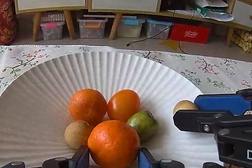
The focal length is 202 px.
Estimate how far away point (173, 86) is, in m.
0.224
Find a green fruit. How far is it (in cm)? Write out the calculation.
Pixel: (142, 125)
Opposite edges: (135, 113), (152, 135)
Size in pixels = √((152 − 135)² + (135 − 113)²) = 28 px
Real size ≈ 2.6 cm
Depth = focal length × real size ÷ size in pixels = 202 × 2.6 ÷ 28 = 18.8 cm
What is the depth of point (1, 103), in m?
0.167
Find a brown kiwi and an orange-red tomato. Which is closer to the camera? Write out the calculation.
Brown kiwi: at (76, 135), depth ≈ 17.0 cm
Orange-red tomato: at (124, 105), depth ≈ 19.6 cm
Comparison: 17.0 < 19.6
Closer to the camera: brown kiwi
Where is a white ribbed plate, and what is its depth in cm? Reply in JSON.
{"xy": [33, 93], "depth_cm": 19.7}
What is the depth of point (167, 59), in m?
0.350
